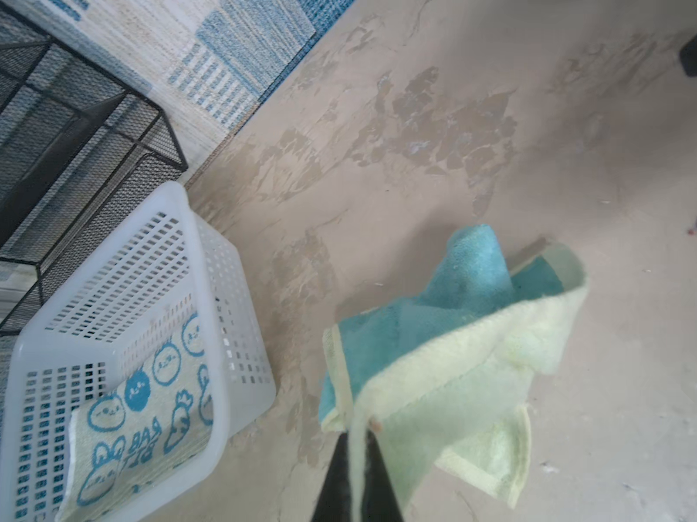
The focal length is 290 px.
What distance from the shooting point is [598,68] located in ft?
0.765

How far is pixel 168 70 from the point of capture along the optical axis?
391 millimetres

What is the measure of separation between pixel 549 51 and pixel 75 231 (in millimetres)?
658

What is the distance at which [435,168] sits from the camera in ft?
0.933

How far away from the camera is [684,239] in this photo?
0.618 ft

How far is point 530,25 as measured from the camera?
26.9cm

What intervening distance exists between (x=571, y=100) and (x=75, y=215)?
2.102 feet

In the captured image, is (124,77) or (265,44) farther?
(265,44)

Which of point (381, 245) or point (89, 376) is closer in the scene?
point (381, 245)

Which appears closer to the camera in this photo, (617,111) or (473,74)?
(617,111)

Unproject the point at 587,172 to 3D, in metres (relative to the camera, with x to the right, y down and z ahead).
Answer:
(0.189, -0.065, 0.223)

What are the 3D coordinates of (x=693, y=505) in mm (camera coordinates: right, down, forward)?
(197, 130, 165)

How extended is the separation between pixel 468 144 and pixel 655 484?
26.0 centimetres

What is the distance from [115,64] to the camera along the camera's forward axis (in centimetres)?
36.4

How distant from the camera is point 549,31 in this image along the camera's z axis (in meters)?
0.259

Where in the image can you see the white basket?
(209,279)

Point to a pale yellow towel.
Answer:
(454, 370)

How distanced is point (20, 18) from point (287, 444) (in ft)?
1.515

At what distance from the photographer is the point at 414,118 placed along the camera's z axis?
30.8 centimetres
